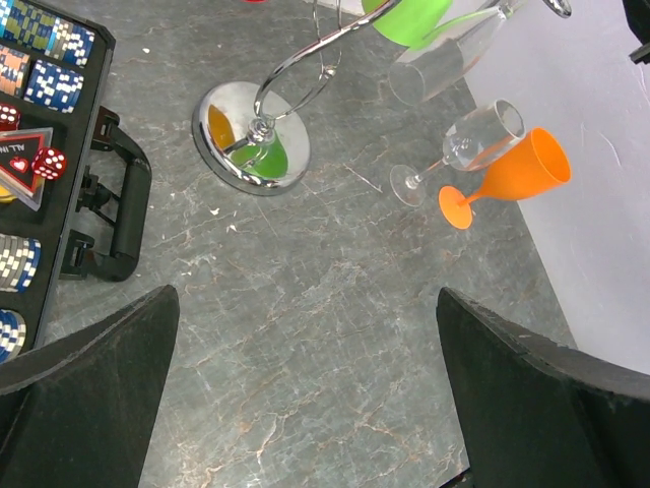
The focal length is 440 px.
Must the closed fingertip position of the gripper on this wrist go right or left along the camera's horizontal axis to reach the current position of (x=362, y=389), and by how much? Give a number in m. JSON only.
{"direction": "right", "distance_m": 0.046}

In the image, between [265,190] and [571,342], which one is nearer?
[265,190]

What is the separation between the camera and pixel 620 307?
741mm

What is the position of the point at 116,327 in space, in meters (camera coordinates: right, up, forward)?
(-0.050, -0.020, 0.104)

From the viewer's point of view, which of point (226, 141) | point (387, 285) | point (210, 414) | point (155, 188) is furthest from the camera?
point (387, 285)

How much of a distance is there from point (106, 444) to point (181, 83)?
18.74 inches

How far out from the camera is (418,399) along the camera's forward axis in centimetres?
52.4

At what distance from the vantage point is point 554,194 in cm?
81.1

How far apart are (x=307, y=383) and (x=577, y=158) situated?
0.637 metres

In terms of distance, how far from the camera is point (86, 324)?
35.7 cm

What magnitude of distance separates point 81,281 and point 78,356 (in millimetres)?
319

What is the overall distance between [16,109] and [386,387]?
0.445m

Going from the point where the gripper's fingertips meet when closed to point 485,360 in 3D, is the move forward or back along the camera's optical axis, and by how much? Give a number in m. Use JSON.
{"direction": "back", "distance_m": 0.041}

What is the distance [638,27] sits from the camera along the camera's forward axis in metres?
0.337

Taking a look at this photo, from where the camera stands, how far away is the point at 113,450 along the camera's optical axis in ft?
0.321

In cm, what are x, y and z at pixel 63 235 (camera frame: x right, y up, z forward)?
(-19.5, 0.6, 32.1)

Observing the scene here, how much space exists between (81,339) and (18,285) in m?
0.248

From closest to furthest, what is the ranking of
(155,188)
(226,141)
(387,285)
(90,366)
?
(90,366), (155,188), (226,141), (387,285)

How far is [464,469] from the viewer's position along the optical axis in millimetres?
525

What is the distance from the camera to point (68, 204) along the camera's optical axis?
331mm

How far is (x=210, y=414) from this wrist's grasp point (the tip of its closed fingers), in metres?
0.288

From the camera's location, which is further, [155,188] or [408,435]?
[408,435]

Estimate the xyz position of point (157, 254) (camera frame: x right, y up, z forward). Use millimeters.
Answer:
(-158, -10, 411)

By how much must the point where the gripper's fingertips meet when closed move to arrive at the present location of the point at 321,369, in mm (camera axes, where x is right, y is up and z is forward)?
(1, -114, 316)

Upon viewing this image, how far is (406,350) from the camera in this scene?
540 millimetres

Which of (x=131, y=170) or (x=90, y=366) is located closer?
(x=90, y=366)

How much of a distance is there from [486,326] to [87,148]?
0.353m
